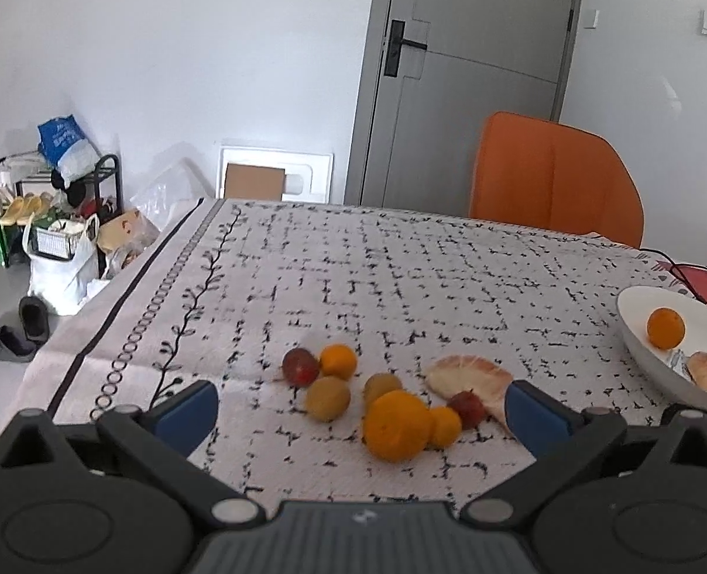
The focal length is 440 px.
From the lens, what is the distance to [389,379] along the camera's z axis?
0.261m

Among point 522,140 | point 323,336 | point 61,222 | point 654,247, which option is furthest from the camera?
point 61,222

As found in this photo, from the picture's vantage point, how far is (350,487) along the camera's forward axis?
8.38 inches

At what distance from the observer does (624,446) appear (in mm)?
77

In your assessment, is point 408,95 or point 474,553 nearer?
point 474,553

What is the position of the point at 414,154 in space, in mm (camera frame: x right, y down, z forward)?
(251, -554, 1754)

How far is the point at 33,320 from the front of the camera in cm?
132.5

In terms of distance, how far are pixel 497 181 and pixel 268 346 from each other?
0.635m

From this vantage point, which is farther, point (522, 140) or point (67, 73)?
point (67, 73)

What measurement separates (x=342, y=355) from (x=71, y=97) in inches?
76.52

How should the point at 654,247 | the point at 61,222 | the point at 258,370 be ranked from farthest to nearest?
1. the point at 61,222
2. the point at 654,247
3. the point at 258,370

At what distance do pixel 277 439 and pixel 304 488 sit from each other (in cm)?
3.7

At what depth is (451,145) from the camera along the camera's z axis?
1.745 m

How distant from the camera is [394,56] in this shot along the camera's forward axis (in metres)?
1.548

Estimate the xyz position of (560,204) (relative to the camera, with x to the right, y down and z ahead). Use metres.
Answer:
(0.467, -0.185, 0.893)

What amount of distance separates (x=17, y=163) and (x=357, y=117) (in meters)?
1.500

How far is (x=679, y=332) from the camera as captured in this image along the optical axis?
34.0cm

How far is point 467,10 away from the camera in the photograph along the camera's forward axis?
1.459 metres

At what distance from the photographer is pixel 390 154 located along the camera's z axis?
68.82 inches

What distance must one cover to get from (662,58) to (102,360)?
62.76 inches

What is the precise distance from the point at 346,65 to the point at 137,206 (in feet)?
3.271

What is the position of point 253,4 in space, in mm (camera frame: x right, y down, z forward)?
(-398, -1100, 1410)
